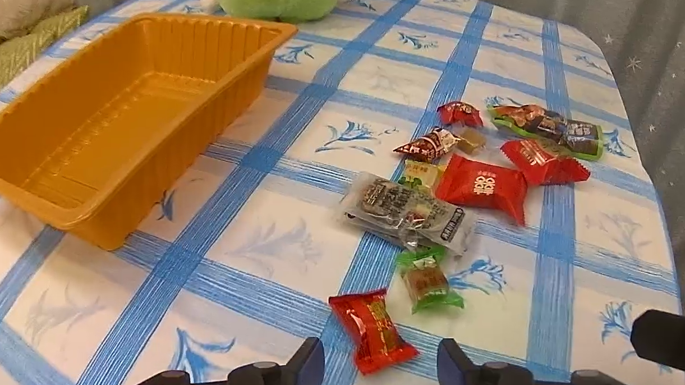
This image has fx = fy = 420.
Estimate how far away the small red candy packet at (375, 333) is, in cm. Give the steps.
Real size ≈ 4.2 cm
Edges: (359, 293), (389, 366)
Size in pixels = sqrt((389 - 359)^2 + (366 - 293)^2) = 79 px
Distance = focal length * real size / size in pixels = 420 * 4.2 / 79 = 22.3 cm
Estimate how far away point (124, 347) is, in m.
0.200
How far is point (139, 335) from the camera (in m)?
0.206
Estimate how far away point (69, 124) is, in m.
0.304
